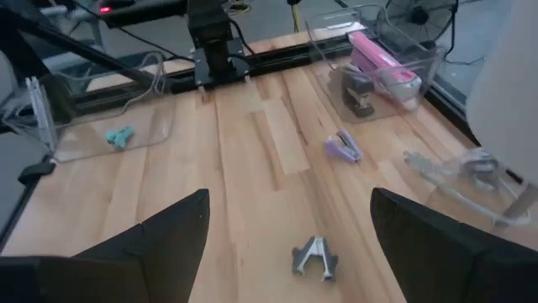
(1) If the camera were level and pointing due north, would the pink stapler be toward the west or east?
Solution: East
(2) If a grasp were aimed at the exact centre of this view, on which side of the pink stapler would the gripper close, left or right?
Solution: Left
